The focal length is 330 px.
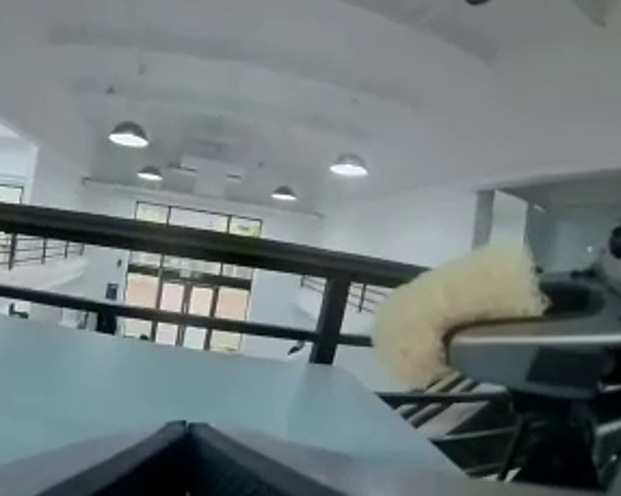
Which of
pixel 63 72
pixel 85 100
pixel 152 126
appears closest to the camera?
pixel 63 72

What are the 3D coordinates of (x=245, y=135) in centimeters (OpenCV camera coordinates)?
(-115.7, -219.6, 618.8)

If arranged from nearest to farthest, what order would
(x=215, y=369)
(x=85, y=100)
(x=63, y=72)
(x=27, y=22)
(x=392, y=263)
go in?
(x=215, y=369)
(x=392, y=263)
(x=27, y=22)
(x=63, y=72)
(x=85, y=100)

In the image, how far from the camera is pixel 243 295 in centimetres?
863.6

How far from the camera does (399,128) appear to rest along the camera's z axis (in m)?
6.04

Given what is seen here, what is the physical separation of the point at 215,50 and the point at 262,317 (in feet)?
20.78

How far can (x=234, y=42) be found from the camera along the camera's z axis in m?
3.94

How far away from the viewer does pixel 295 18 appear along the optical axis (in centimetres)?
359.6

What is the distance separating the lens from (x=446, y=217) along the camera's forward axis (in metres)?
5.28

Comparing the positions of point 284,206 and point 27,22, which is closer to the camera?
point 27,22

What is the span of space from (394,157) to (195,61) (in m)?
4.02

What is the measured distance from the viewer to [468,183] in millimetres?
4769

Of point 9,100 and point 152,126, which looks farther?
point 152,126

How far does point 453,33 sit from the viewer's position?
3.70m

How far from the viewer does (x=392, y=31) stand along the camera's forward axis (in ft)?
12.40

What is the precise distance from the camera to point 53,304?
2.130 feet

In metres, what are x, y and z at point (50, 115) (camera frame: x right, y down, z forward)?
(-3.932, -2.265, 3.934)

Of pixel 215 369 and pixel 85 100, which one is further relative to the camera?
pixel 85 100

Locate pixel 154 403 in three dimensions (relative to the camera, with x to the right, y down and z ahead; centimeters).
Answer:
(-21.4, 23.3, 41.2)

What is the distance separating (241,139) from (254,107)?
3.459 feet

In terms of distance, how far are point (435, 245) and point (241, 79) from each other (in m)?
3.89

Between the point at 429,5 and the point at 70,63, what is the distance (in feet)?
16.02

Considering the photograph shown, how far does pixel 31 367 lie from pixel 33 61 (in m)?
4.97
